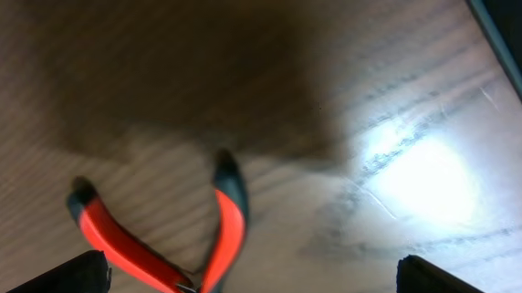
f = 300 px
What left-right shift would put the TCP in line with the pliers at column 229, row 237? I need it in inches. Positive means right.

-0.4

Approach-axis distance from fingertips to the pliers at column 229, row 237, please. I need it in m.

0.033

